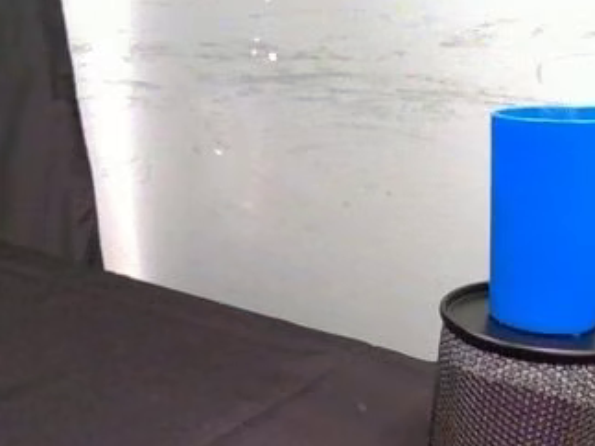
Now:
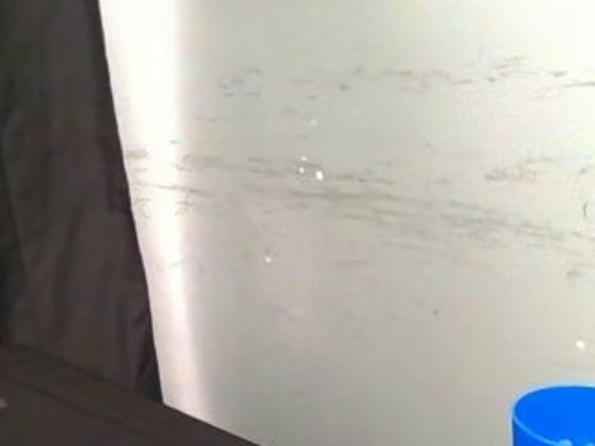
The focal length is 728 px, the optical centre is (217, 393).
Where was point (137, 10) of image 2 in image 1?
out of view
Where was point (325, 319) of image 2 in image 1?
[276, 211]
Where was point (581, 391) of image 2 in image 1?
[558, 112]
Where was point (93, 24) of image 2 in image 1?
out of view
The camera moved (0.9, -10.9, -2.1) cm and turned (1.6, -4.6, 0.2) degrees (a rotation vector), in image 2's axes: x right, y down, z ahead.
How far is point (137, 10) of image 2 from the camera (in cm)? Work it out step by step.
In image 1: out of view, so can't triangulate
Depth by eye ~ 96.3 cm
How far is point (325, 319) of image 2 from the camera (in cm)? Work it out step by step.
In image 1: (276, 211)
Lens distortion: small
Without the rotation = (276, 211) rotated by (-1.6, 4.6, -0.2) degrees = (334, 231)
Parallax in y = 231 - 319 = -88 px
Pixels from centre = 231 - 393 = -162 px
Depth = (focal length * move down - pixels from centre * move ahead) / parallax = (728 * (-10.9) - (-162) * (-2.1)) / (-88) = (-7935.2 - 340.2) / (-88) = -8275.4 / (-88) = 94.0 cm
